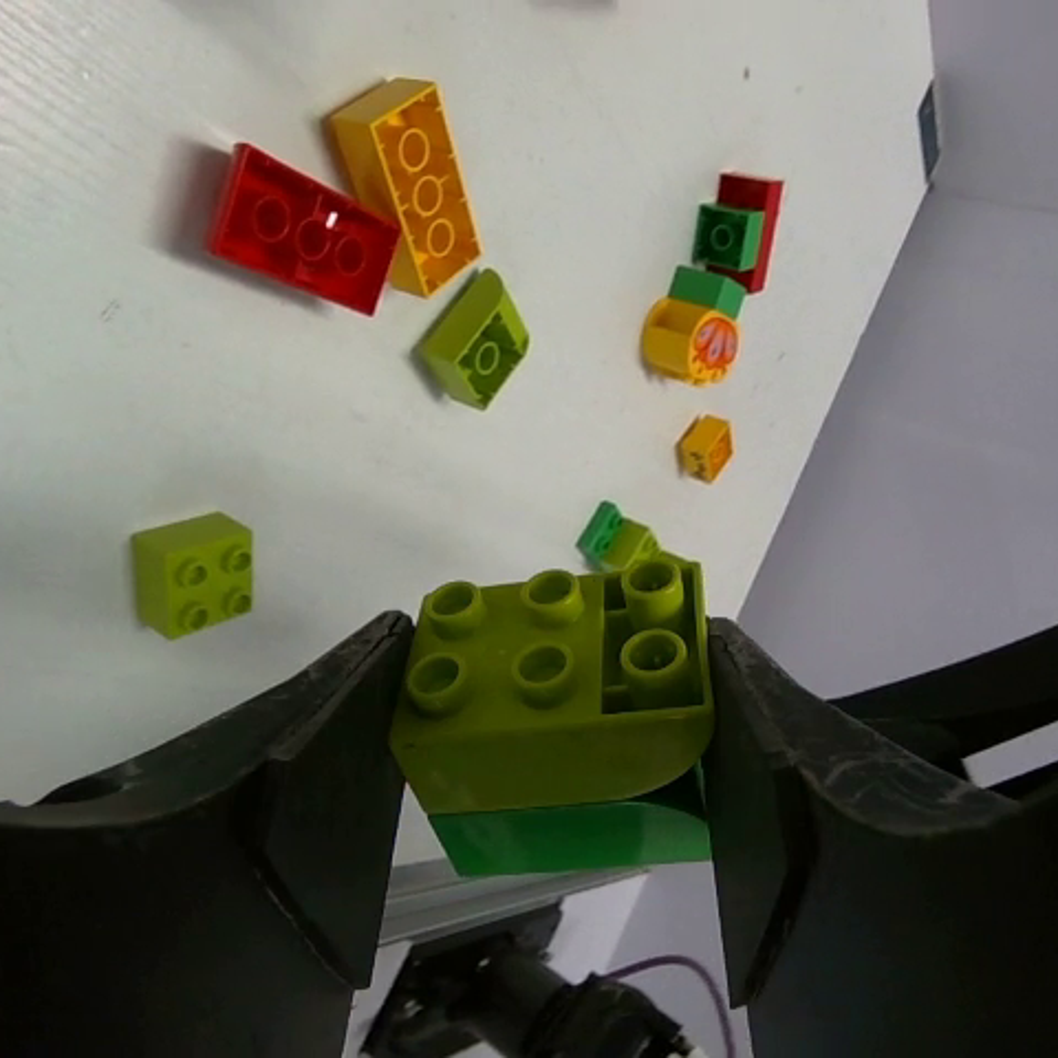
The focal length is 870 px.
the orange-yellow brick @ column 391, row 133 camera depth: 10.9 in
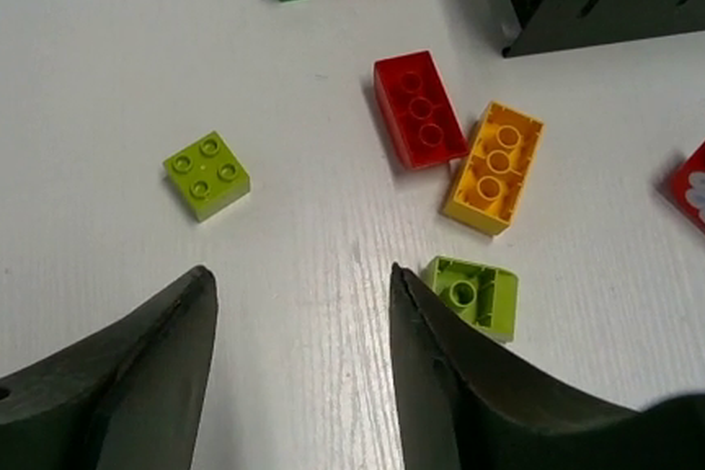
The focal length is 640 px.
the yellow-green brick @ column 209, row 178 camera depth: 12.4 in
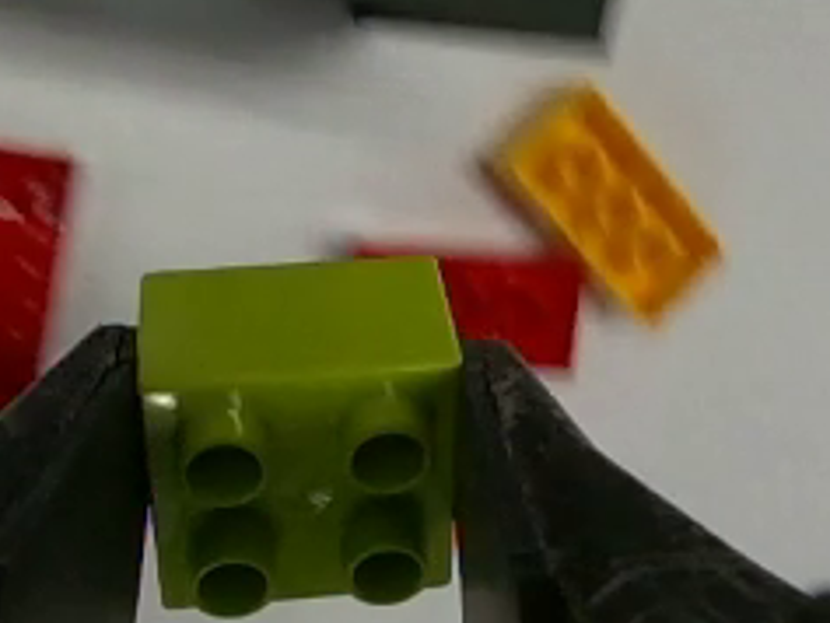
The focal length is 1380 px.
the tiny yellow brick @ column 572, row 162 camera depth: 14.4 in
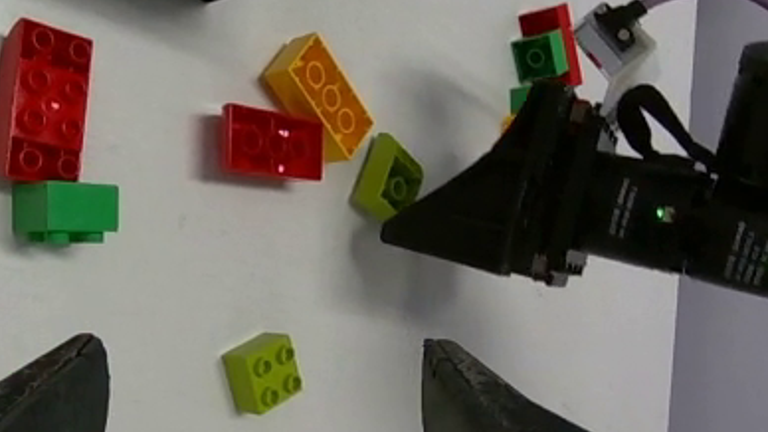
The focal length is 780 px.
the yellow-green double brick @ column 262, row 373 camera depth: 15.2 in
